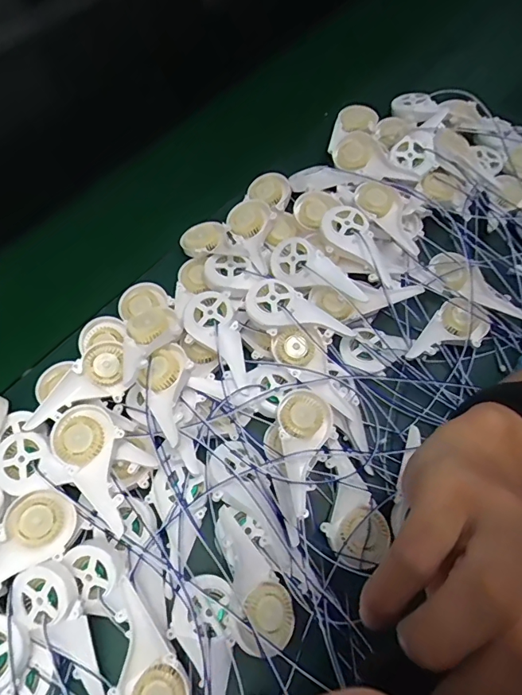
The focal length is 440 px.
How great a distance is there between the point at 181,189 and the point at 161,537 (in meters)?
1.152

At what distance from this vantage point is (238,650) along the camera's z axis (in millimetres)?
290

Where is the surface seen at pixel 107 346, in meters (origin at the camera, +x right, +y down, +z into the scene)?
(-0.125, -0.001, 0.362)

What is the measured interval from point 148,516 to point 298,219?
29.3cm

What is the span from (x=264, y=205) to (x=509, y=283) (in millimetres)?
242

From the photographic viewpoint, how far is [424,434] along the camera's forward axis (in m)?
0.368

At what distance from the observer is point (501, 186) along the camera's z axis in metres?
0.457

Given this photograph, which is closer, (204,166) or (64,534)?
(64,534)

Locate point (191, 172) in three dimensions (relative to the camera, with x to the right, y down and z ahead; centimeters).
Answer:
(-19.4, -48.9, 123.9)

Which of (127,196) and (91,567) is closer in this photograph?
(91,567)

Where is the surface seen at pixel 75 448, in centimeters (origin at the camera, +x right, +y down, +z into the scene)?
(-13.2, 7.2, 31.5)

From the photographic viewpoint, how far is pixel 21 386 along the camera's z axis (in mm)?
369

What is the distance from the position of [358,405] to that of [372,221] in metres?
0.167

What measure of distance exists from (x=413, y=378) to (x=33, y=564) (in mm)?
315

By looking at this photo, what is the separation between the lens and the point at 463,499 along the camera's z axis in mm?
162

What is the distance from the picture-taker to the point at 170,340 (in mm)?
361

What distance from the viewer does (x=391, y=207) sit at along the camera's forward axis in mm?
413

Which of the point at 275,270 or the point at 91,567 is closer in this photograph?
the point at 91,567

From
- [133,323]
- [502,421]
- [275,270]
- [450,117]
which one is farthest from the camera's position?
[450,117]

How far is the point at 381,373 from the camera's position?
0.375m

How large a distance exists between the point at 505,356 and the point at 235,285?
248mm

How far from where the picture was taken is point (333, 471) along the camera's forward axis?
34.0cm

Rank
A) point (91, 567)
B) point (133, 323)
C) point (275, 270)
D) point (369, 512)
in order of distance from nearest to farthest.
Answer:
1. point (91, 567)
2. point (369, 512)
3. point (133, 323)
4. point (275, 270)
